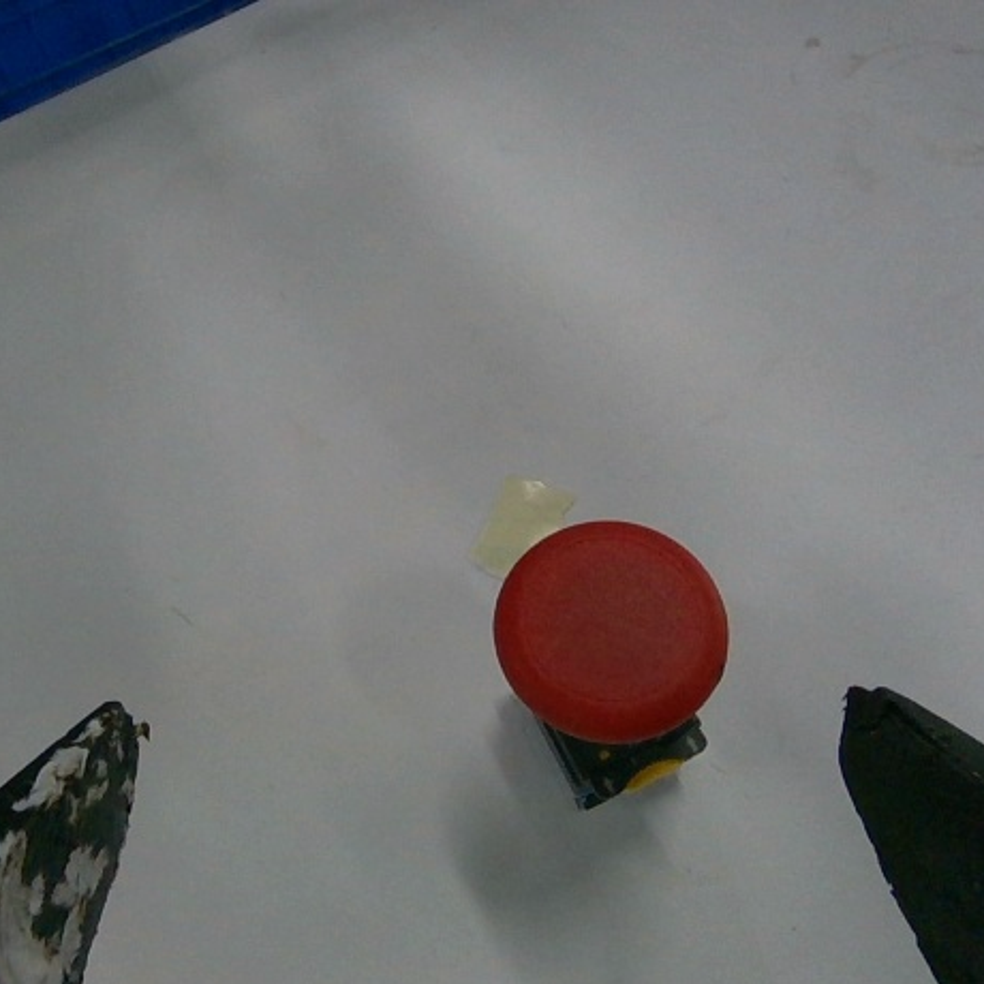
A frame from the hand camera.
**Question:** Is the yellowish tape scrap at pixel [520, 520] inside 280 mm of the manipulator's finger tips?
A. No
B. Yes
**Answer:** B.

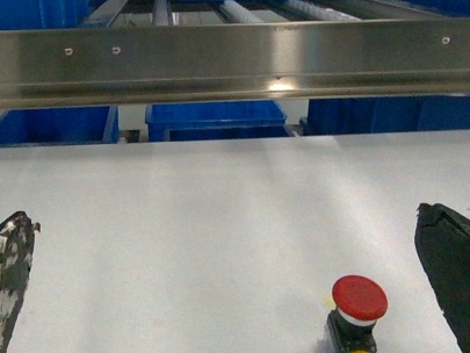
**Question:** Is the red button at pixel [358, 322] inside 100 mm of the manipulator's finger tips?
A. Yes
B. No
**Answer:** B.

